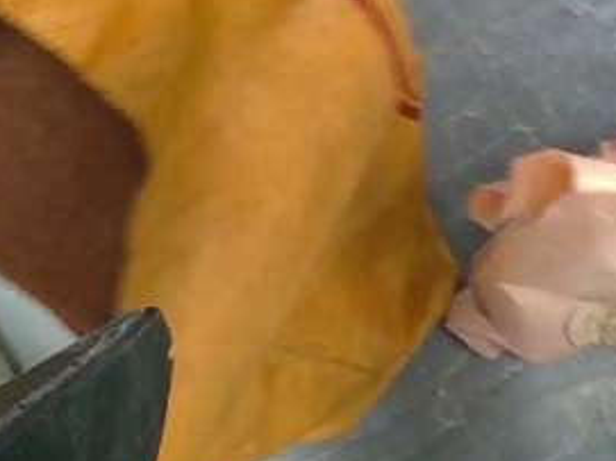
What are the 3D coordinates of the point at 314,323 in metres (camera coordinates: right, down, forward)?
(0.005, 0.040, 0.428)

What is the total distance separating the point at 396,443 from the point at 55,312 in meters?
0.192

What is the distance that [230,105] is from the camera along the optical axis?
28.3 centimetres

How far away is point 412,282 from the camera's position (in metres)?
0.479

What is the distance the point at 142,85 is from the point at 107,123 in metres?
0.037

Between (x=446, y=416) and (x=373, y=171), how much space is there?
16.4 centimetres

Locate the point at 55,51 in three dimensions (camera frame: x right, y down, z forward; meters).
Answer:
(-0.085, -0.062, 0.351)

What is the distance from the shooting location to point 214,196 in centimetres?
26.6

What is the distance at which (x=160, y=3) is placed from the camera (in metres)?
0.348

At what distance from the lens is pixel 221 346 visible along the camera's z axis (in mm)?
251

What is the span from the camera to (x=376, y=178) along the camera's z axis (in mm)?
390

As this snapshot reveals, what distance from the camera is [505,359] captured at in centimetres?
49.7

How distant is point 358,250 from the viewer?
43.9 centimetres

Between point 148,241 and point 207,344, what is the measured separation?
0.125 feet

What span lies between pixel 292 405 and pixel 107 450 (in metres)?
0.311

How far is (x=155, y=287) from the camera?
0.253m

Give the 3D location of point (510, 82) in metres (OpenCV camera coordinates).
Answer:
(0.109, -0.079, 0.516)
